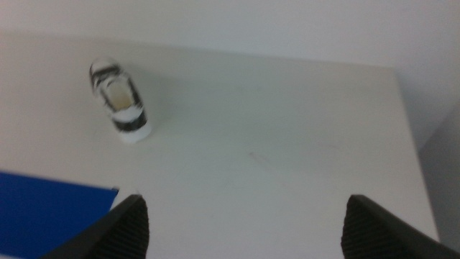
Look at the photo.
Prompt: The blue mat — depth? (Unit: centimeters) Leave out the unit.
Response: 38.7

